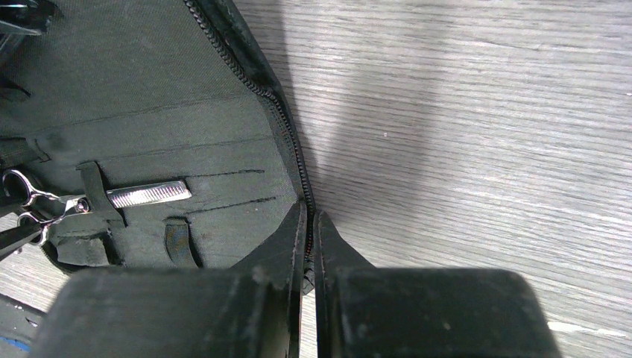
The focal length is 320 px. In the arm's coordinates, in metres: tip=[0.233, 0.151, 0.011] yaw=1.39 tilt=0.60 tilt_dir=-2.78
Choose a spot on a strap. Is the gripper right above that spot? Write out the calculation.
Strap: pixel (180, 249)
Where the gripper would land: (311, 216)
Gap right in the picture ≈ -0.077 m
Gap up in the picture ≈ -0.032 m
Picture right, in the arm's axes = (cos(yaw), sin(yaw)) = (cos(1.39), sin(1.39)) = (0.180, 0.984)
Picture up, in the arm's axes = (-sin(yaw), cos(yaw)) = (-0.984, 0.180)
Move = gap right · picture right + gap up · picture up = -0.077 · (0.180, 0.984) + (-0.032) · (-0.984, 0.180) = (0.018, -0.082) m
New position = tip + move = (0.233, 0.151) + (0.018, -0.082) = (0.251, 0.069) m
Distance to move = √(0.018² + (-0.082)²) = 0.084 m
Lined up (within 0.02 m)? 0.084 ≥ 0.02, so no
